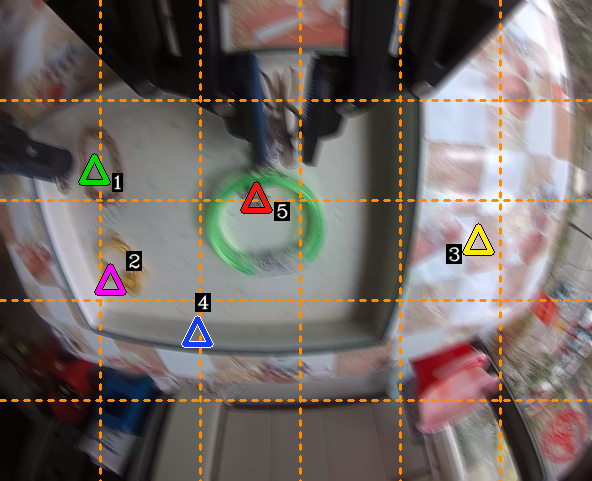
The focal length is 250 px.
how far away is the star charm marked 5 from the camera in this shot 162 millimeters.
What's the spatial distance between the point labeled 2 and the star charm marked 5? 159 millimeters.
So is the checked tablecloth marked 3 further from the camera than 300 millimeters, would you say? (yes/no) No.
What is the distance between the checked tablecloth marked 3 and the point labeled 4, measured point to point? 278 millimeters.
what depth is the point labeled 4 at 210 millimeters.
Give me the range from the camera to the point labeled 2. 183 millimeters.
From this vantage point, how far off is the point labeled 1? 148 millimeters.
